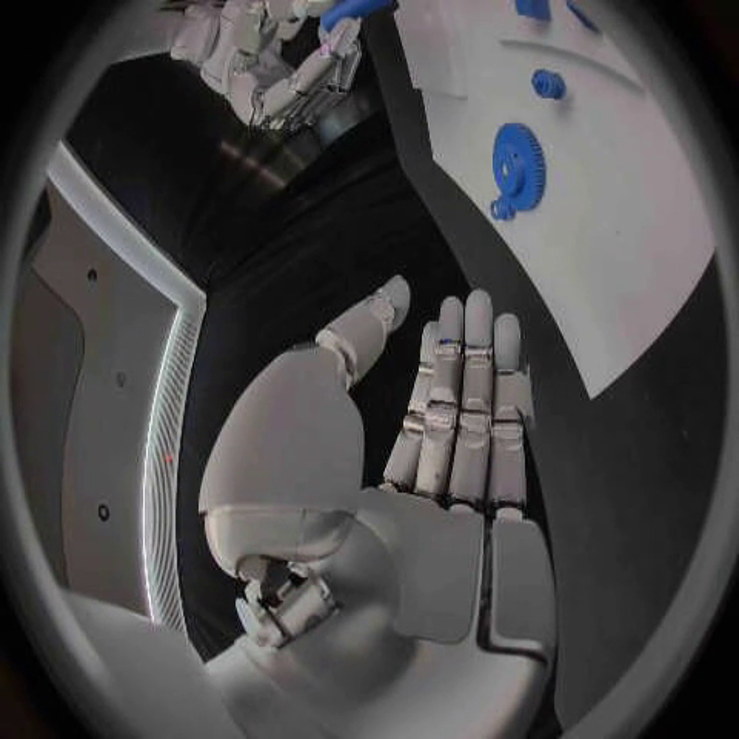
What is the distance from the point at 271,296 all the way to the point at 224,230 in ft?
2.058

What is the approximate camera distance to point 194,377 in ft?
3.900

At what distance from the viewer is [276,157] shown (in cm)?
83.2

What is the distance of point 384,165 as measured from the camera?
96.5 centimetres

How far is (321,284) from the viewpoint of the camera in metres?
0.915

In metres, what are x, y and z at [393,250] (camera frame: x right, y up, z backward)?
(0.096, 0.412, -0.820)

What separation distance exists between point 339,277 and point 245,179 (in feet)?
2.627

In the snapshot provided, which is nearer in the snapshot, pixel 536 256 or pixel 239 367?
pixel 536 256

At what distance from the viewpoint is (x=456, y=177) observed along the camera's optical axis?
244mm

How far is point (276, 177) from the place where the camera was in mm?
923

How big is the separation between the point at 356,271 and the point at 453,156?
0.668m

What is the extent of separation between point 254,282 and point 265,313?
293 mm

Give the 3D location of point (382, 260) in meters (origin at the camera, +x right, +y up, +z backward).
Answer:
(0.050, 0.372, -0.824)

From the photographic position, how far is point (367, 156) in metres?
0.918

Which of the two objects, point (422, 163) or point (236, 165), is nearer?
point (422, 163)

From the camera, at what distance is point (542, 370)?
0.189 metres

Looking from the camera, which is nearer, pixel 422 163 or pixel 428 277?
pixel 422 163

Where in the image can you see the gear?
[516, 154]
